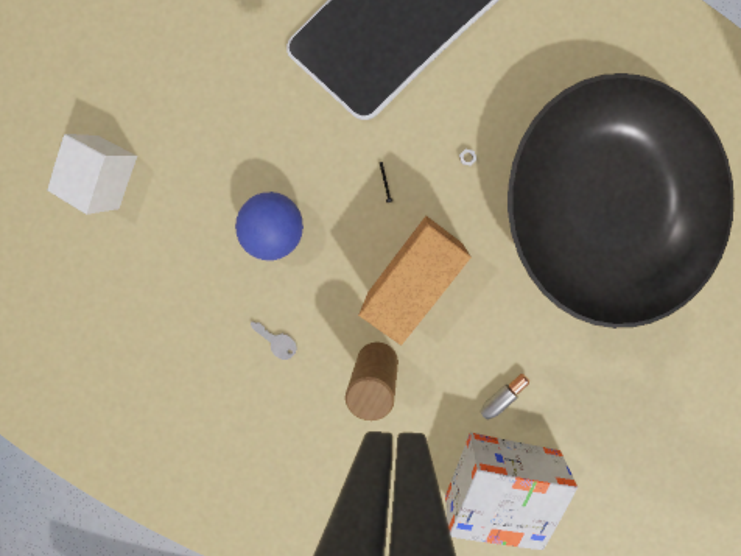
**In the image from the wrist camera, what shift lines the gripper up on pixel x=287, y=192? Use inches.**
left: 3.2 in, then up: 1.8 in

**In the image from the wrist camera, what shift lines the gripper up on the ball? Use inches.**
left: 3.1 in, then up: 1.1 in

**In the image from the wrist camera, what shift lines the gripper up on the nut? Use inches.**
right: 1.3 in, then up: 2.5 in

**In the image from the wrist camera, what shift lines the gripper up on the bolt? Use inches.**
left: 0.6 in, then up: 2.0 in

